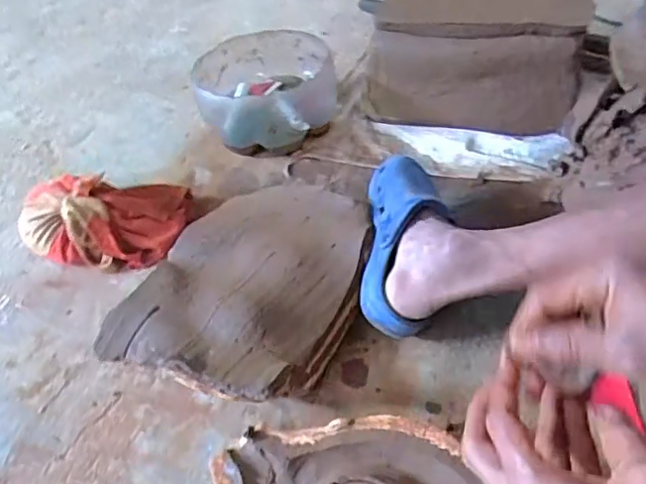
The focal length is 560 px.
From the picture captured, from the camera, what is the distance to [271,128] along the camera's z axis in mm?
899

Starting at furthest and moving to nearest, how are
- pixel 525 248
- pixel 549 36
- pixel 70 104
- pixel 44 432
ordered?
pixel 70 104, pixel 549 36, pixel 44 432, pixel 525 248

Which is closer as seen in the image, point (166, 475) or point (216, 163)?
point (166, 475)

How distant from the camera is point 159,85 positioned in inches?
46.42

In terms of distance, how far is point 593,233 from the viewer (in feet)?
1.797

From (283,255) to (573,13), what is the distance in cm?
76.9

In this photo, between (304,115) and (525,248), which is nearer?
(525,248)

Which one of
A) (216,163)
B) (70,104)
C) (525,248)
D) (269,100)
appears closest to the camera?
(525,248)

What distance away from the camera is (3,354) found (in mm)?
730

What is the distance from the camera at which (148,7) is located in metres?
1.483

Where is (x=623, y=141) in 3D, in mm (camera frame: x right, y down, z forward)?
(370, -124, 687)

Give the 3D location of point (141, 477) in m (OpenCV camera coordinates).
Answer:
(-0.194, 0.252, 0.596)

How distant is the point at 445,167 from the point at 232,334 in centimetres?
44.7

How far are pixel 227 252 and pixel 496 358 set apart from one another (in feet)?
1.151

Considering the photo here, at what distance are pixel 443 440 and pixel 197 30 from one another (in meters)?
1.195

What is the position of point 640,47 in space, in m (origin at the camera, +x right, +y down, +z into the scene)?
(0.362, -0.222, 0.636)

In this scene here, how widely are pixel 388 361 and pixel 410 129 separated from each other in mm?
438

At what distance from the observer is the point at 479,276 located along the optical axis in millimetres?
594

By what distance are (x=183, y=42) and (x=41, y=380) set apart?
0.940m

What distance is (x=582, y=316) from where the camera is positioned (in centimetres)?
34.6

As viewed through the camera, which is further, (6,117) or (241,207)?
(6,117)

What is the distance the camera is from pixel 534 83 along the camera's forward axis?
0.827 meters

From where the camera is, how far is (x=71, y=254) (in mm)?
811
